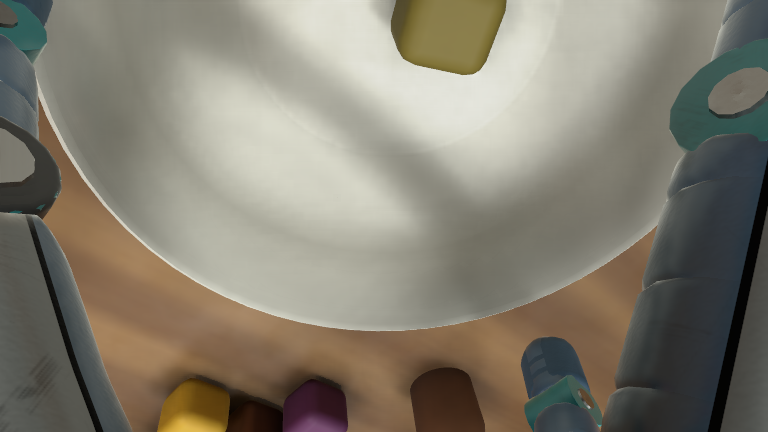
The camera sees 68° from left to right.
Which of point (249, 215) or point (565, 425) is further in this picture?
point (249, 215)

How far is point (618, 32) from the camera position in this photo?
5.74 inches

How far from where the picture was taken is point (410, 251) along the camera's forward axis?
0.17 metres

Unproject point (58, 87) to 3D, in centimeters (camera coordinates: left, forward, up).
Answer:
(6.2, 10.7, 2.4)

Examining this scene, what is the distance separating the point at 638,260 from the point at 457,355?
0.08 m

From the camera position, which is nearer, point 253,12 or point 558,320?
point 253,12

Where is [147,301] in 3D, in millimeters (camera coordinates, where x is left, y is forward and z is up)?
(84, 202, -30)

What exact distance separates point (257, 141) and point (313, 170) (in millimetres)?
18

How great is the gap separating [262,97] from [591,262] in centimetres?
9.9

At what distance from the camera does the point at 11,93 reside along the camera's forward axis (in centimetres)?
6.7

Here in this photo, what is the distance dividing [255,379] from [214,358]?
2.1 centimetres

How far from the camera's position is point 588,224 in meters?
0.16

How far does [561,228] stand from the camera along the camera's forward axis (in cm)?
16.0

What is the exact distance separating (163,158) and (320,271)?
0.05 m

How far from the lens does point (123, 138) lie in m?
0.12

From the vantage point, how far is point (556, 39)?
0.497 ft

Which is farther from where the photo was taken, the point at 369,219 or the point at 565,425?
the point at 369,219

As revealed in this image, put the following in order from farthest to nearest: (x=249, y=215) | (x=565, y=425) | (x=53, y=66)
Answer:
(x=249, y=215) → (x=565, y=425) → (x=53, y=66)

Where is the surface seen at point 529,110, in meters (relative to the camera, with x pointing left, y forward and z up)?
(-0.042, 0.162, 0.030)

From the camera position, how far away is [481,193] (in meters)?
0.17

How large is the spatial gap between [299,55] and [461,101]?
0.05 m

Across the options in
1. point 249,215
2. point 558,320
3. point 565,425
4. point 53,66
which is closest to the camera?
point 53,66

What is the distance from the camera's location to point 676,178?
5.9 centimetres
